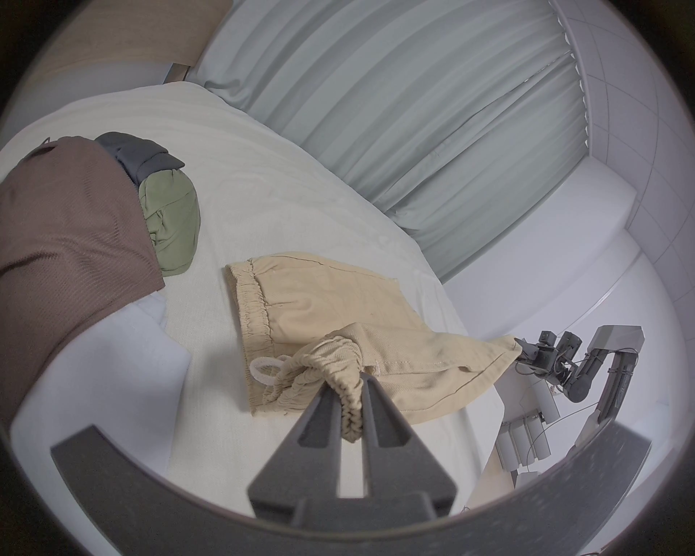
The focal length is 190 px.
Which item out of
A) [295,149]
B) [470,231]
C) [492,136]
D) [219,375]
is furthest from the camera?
[470,231]

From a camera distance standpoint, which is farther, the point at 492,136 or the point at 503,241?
the point at 503,241

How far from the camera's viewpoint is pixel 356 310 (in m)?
0.33

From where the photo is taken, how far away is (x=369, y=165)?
3.573 ft

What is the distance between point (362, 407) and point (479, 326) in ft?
7.47

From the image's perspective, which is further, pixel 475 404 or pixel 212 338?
pixel 475 404

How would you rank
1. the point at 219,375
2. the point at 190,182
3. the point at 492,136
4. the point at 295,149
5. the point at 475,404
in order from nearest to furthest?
1. the point at 219,375
2. the point at 190,182
3. the point at 475,404
4. the point at 295,149
5. the point at 492,136

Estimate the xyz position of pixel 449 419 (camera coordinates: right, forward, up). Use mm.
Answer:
(231, 330, -321)

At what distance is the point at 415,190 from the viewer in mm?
1288

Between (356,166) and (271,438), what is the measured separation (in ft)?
4.12

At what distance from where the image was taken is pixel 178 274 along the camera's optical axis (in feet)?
0.52

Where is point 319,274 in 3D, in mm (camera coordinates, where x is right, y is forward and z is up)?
(-47, 308, 7)

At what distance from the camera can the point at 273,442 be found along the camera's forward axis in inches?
5.00

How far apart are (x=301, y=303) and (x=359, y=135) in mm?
1105

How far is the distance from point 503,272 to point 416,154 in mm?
1560

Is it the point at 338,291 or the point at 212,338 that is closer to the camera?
the point at 212,338

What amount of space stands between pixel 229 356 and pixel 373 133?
1.22 meters

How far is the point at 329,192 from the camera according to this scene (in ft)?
2.33

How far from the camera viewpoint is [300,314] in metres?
0.21

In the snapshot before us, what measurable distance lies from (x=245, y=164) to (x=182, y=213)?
30.3 centimetres

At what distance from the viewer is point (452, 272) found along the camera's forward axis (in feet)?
6.63

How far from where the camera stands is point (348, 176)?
1.10m

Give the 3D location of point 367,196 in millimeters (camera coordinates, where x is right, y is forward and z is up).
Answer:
(140, 1263, 581)
